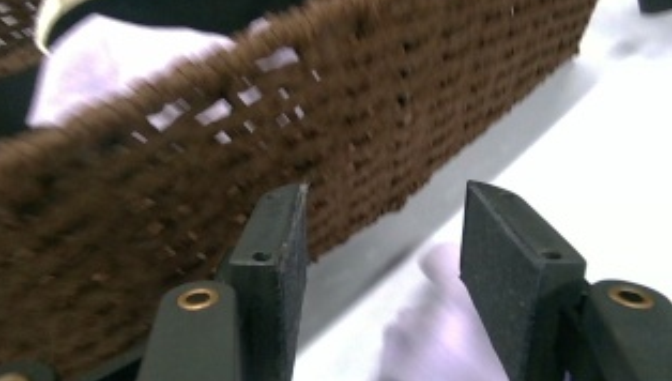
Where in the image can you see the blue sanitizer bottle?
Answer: This image doesn't seem to have a blue sanitizer bottle in it.
Find the basket wall and give the pixel.
Answer: (99, 204)
